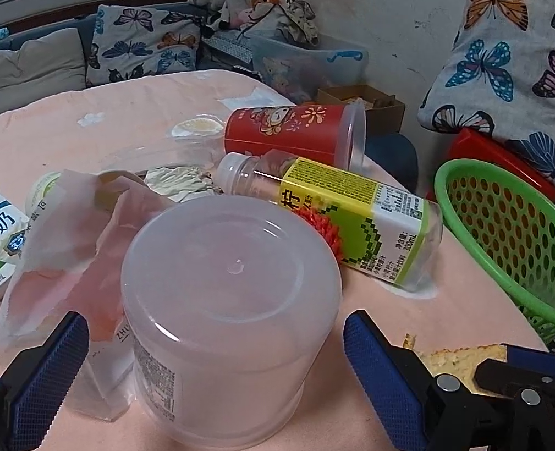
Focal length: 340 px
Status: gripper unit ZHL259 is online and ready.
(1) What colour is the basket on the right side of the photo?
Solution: Bright green.
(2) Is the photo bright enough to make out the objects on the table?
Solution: Yes, it's well lit.
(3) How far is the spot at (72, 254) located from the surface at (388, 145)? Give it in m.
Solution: about 1.07 m
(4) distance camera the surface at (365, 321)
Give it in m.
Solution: about 0.11 m
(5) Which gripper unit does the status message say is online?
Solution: The gripper unit that is online is ZHL259.
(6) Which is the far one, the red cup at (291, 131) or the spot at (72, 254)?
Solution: the red cup
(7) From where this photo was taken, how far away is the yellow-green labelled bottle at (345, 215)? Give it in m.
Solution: about 0.21 m
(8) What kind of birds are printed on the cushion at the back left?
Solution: They're butterflies, not birds.
